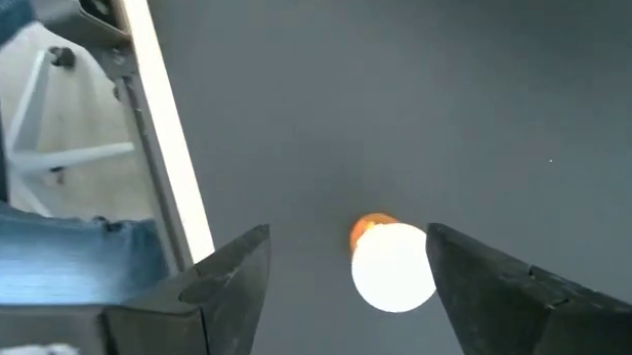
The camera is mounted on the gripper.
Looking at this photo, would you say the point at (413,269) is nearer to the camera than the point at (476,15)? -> Yes.
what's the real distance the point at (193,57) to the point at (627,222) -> 33.0cm.
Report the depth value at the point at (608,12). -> 22.8cm.
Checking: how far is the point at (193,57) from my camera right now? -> 23.2cm.
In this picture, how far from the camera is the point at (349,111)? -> 23.3cm.
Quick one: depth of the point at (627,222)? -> 23.5cm.
